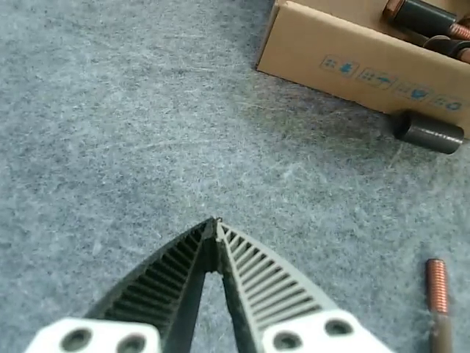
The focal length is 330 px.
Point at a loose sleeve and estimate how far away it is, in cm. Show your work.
Location: (429, 132)
Opposite edges: (421, 146), (431, 117)
Span in the image = sqrt((431 - 421)**2 + (146 - 117)**2) = 31 px
Real span ~ 1.7 cm
Distance from the camera = focal length * real span / span in the image = 330 * 1.7 / 31 = 18.1 cm
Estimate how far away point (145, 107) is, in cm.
18.7
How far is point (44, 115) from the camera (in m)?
0.178
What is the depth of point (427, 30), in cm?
21.5
